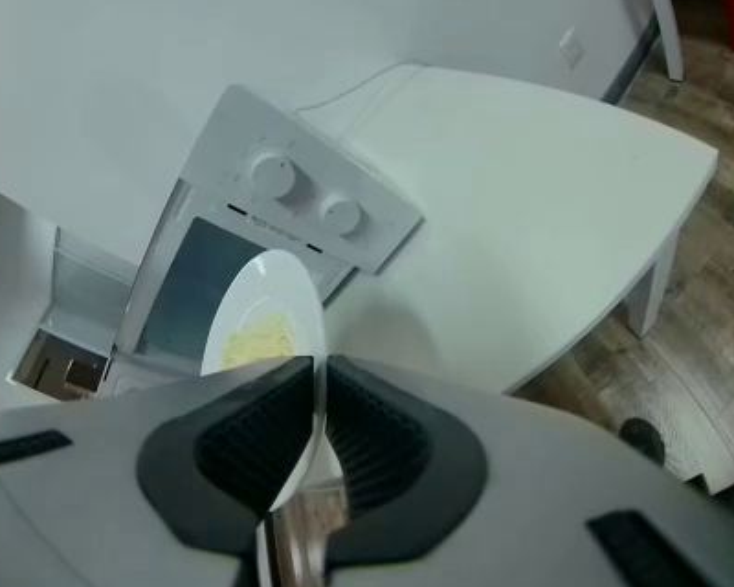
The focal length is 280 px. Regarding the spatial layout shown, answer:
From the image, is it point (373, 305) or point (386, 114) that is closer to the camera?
point (373, 305)

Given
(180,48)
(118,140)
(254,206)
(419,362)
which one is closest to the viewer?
(254,206)

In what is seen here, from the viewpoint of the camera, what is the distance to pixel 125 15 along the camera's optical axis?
9.85 inches

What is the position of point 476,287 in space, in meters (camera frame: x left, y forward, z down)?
(-0.104, 0.268, -0.004)

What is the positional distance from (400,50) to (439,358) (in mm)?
636

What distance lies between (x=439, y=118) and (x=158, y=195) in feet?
2.209

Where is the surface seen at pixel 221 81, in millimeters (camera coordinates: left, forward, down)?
(302, 427, -438)

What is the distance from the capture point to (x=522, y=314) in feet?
0.755

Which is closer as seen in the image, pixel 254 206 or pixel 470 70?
pixel 254 206

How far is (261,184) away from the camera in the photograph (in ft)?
0.677

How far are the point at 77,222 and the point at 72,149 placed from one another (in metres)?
0.227

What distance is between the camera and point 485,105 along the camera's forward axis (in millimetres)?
307

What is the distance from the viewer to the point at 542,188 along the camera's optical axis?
23.6 cm

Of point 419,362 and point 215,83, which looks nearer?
point 419,362

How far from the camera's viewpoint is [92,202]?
1.653 ft

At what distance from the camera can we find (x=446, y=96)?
36.6cm

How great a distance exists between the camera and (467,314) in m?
0.268

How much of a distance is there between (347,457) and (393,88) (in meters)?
0.632

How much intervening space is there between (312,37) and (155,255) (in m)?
0.536

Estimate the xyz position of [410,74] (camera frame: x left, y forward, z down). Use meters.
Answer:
(-0.105, 0.464, -0.440)

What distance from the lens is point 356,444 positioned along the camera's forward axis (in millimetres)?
101

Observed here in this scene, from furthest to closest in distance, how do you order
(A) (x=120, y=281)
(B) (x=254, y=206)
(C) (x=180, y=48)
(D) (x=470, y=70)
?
(A) (x=120, y=281), (D) (x=470, y=70), (C) (x=180, y=48), (B) (x=254, y=206)

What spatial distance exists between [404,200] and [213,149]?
196mm
